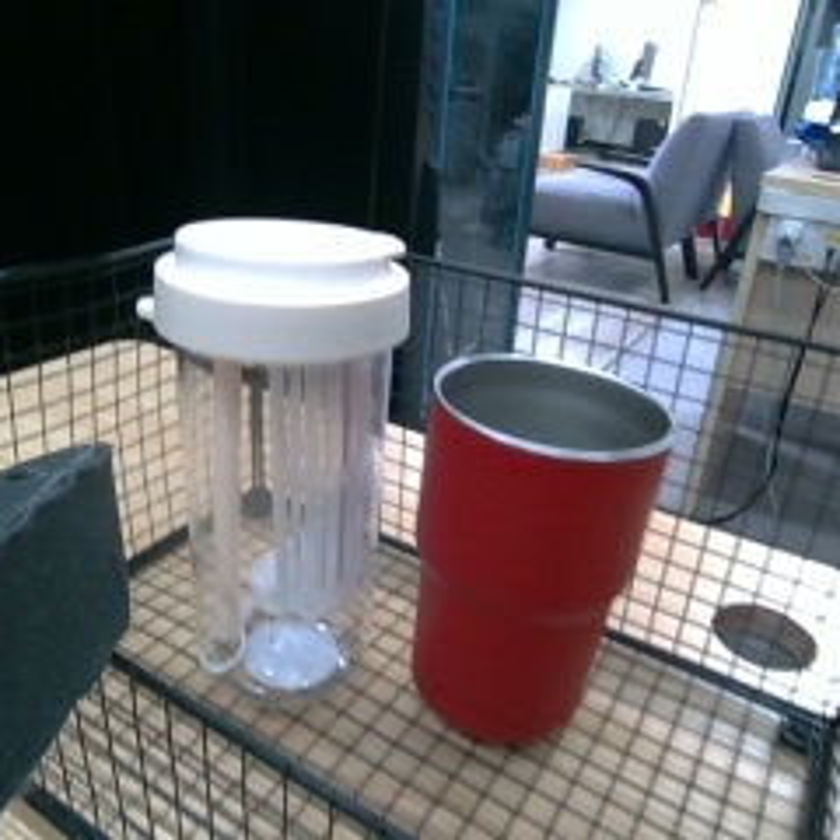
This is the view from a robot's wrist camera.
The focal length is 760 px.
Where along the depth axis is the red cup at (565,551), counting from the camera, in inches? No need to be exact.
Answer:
9
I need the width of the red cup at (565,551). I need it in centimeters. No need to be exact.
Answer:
7
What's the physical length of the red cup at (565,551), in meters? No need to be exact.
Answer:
0.14
